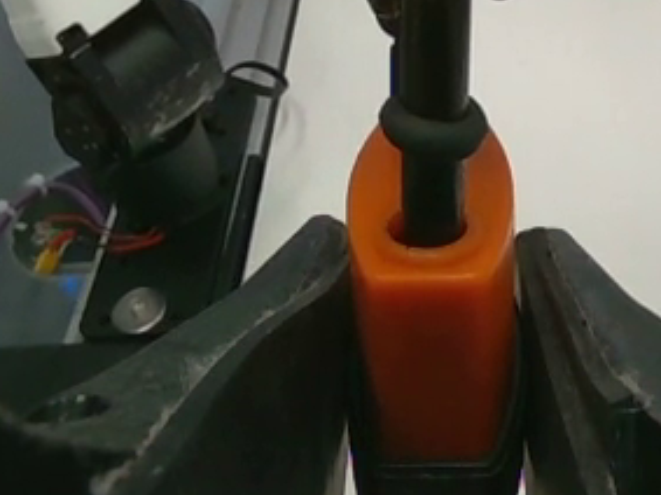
Operator: the depth at pixel (108,152) in centimeters?
Robot: 49.3 centimeters
Operator: Distance of pixel (456,124) from the lens in centimeters?
Robot: 9.6 centimeters
Operator: If I'm looking through this camera, how far away is pixel (601,162) in centimeters?
Robot: 53.4 centimeters
Operator: Given pixel (631,283) and pixel (223,330), return the one farther from the camera.
Robot: pixel (631,283)
